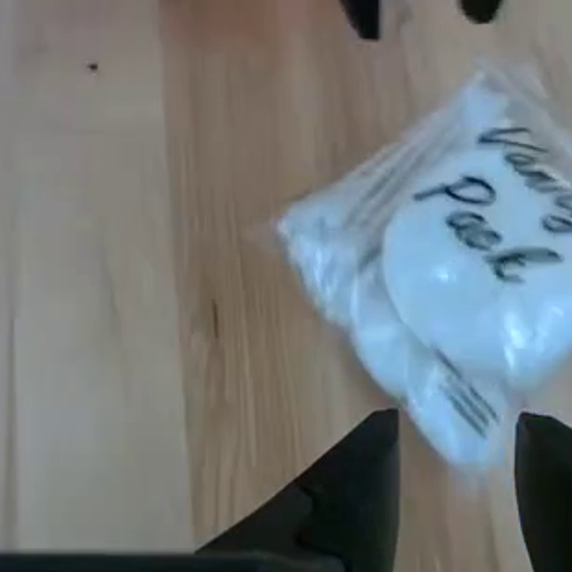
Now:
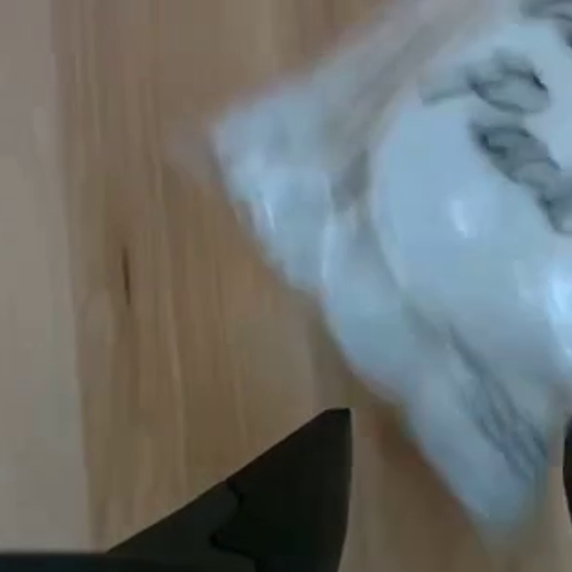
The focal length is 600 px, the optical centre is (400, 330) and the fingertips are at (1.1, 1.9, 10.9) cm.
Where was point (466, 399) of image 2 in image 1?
[447, 389]
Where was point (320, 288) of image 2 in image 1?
[350, 322]
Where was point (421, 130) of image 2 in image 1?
[414, 222]
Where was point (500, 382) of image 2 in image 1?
[469, 379]
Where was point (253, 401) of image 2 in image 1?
[302, 403]
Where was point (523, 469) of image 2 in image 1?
[484, 432]
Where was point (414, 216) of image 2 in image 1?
[411, 274]
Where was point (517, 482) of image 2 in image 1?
[480, 440]
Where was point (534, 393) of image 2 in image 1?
[491, 386]
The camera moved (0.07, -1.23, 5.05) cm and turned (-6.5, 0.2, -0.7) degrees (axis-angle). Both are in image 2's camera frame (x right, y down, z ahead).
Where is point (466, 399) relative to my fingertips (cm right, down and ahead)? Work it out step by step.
In image 1: (447, 389)
Lens distortion: small
Without the rotation = (447, 389) rotated by (6.5, -0.2, 0.7) degrees = (444, 321)
Disparity in y = 321 − 399 = -78 px
Pixels from centre = 321 − 330 = -9 px
Depth = (focal length × move down − pixels from centre × move ahead) ÷ disparity = (600 × (-1.23) − (-9) × 5.05) ÷ (-78) = (-738 − (-45.45)) ÷ (-78) = -692.55 ÷ (-78) = 8.9 cm
Right of the camera = (x − centre x) × depth ÷ focal length = (466 − 400) × 8.9 ÷ 600 = 1.0 cm
Down from the camera = (y − centre y) × depth ÷ focal length = (399 − 330) × 8.9 ÷ 600 = 1.0 cm
From the fingertips = (right, down, depth) − fingertips = (1.0, 1.0, 8.9) − (1.1, 1.9, 10.9) = (-0.1, -0.9, -2.0) cm
Is that point where the fingertips would close? maybe
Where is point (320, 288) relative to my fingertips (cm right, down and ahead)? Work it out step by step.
In image 1: (350, 322)
Lens distortion: small
Without the rotation = (350, 322) rotated by (6.5, -0.2, 0.7) degrees = (348, 253)
Disparity in y = 253 − 288 = -35 px
Pixels from centre = 253 − 330 = -77 px
Depth = (focal length × move down − pixels from centre × move ahead) ÷ disparity = (600 × (-1.23) − (-77) × 5.05) ÷ (-35) = (-738 − (-388.85)) ÷ (-35) = -349.15 ÷ (-35) = 10.0 cm
Right of the camera = (x − centre x) × depth ÷ focal length = (320 − 400) × 10.0 ÷ 600 = -1.3 cm
Down from the camera = (y − centre y) × depth ÷ focal length = (288 − 330) × 10.0 ÷ 600 = -0.7 cm
From the fingertips = (right, down, depth) − fingertips = (-1.3, -0.7, 10.0) − (1.1, 1.9, 10.9) = (-2.4, -2.6, -0.9) cm
Is that point where the fingertips would close? no
